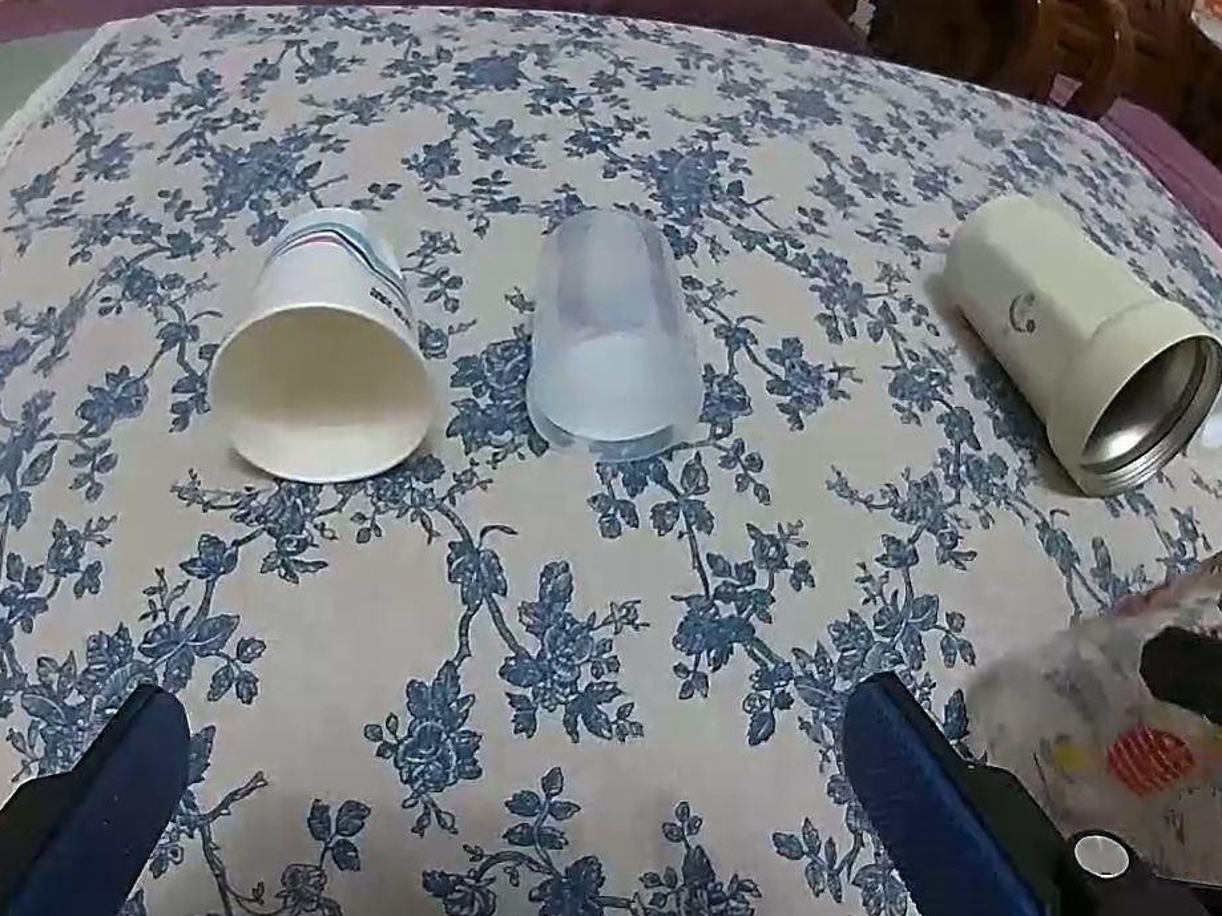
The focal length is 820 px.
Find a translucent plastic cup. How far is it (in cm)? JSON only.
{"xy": [612, 378], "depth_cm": 27.7}
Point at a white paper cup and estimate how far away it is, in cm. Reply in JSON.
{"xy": [317, 384], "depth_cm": 24.9}
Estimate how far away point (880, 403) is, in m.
0.324
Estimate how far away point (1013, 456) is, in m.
0.310
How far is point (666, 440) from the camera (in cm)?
29.7
